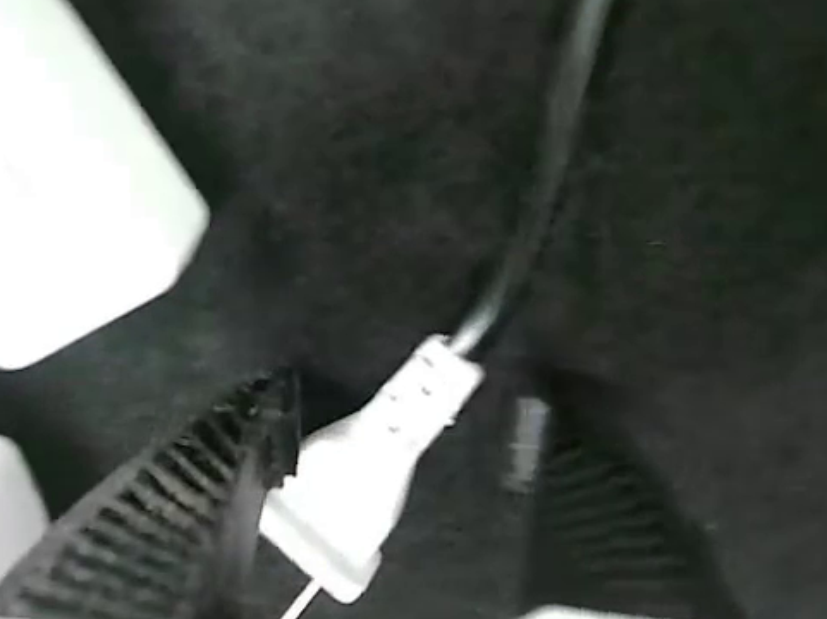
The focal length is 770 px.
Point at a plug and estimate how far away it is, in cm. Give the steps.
Position in the image: (332, 514)
Edges: (299, 456), (402, 512)
Size in pixels = √((402 - 299)² + (512 - 456)²) = 117 px
Physical size ≈ 1.9 cm
Depth = focal length × physical size / size in pixels = 770 × 1.9 / 117 = 12.5 cm
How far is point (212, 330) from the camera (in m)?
0.121
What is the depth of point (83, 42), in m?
0.099
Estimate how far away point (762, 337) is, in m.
0.114
